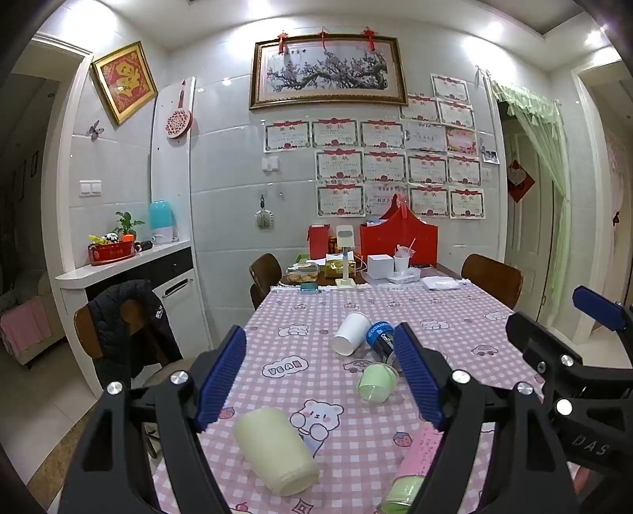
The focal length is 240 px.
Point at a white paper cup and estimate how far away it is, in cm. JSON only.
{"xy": [350, 332], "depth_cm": 50.6}
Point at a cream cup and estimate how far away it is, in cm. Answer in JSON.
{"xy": [275, 451], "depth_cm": 21.1}
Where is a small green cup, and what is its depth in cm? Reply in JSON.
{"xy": [376, 382], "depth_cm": 34.8}
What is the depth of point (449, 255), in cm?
141.2
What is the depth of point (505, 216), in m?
1.321
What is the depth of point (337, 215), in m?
1.401
